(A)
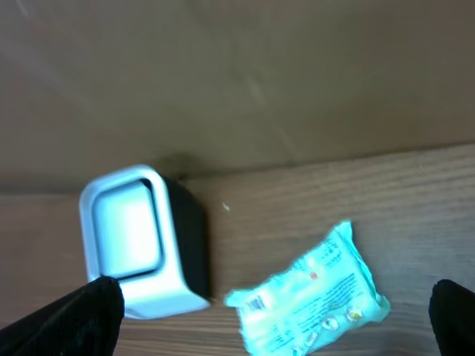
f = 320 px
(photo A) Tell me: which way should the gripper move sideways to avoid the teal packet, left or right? left
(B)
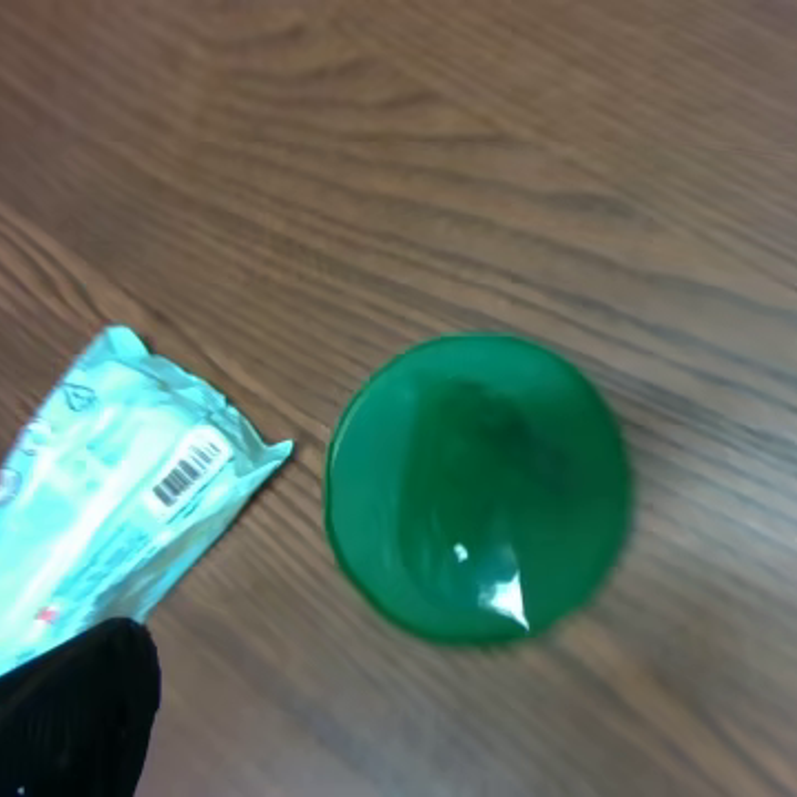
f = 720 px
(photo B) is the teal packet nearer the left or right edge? left
